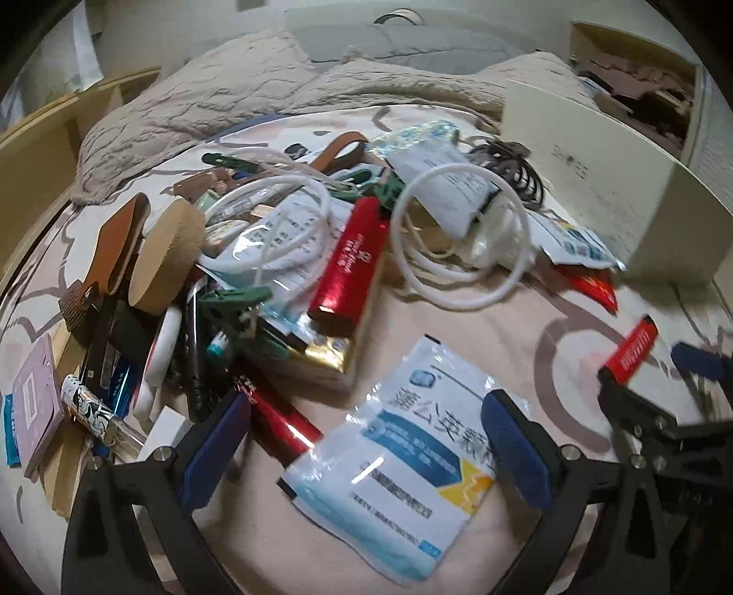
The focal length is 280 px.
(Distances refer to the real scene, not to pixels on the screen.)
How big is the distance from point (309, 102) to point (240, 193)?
1.339 feet

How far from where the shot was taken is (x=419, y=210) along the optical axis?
15.8cm

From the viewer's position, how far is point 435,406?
106 mm

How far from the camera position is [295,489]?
8.8 centimetres

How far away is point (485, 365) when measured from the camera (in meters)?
0.13

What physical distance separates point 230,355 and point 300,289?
43 millimetres

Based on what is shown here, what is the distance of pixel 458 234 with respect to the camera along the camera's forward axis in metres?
0.16

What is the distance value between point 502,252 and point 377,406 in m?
0.11

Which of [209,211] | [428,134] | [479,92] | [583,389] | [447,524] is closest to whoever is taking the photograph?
[447,524]

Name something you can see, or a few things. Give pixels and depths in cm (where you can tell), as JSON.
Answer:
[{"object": "lighter", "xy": [635, 350]}, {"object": "box", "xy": [596, 174]}, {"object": "coiled white cable", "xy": [458, 238]}, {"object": "cork roll", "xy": [165, 256], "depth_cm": 10.5}, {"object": "red tube", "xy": [353, 261], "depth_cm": 12.6}]

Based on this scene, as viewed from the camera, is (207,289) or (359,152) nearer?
(207,289)

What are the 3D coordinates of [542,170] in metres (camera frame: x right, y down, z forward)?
(0.211, -0.171, 0.252)

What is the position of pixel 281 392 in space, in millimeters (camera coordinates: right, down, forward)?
(-38, 36, 123)

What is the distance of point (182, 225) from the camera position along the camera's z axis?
0.11 metres

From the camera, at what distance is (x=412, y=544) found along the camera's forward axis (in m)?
0.07

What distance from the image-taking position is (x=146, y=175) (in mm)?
330

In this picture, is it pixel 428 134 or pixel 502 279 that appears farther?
pixel 428 134

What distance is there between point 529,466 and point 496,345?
7.5 cm
